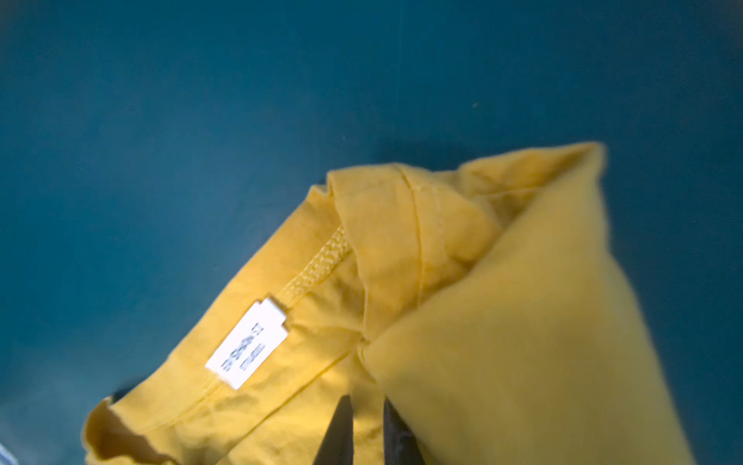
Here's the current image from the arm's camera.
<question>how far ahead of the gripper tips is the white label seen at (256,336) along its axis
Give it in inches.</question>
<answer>0.6</answer>
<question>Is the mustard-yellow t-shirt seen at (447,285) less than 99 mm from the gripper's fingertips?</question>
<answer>yes</answer>
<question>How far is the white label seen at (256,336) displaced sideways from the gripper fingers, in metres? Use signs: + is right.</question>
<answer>-0.043</answer>
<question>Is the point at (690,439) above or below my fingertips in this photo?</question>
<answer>below</answer>
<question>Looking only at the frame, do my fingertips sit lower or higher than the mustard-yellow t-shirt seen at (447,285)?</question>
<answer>lower</answer>
